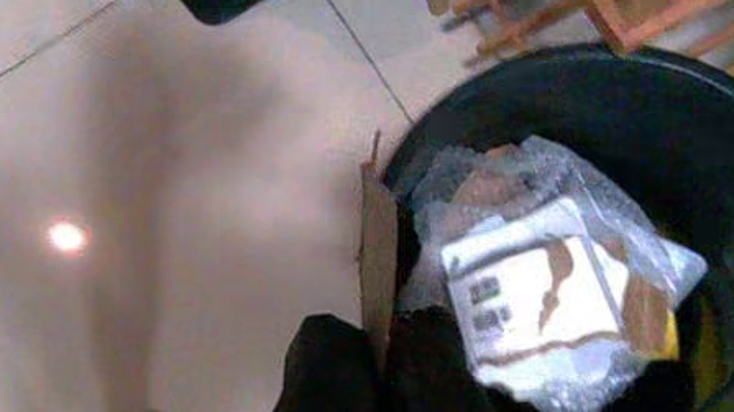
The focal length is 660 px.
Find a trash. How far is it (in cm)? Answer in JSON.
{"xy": [564, 288], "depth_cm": 42.5}
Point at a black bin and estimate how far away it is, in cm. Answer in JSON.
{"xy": [716, 166], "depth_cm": 44.7}
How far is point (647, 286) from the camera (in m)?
0.429
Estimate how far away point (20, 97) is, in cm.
72.7
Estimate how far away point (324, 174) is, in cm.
66.0
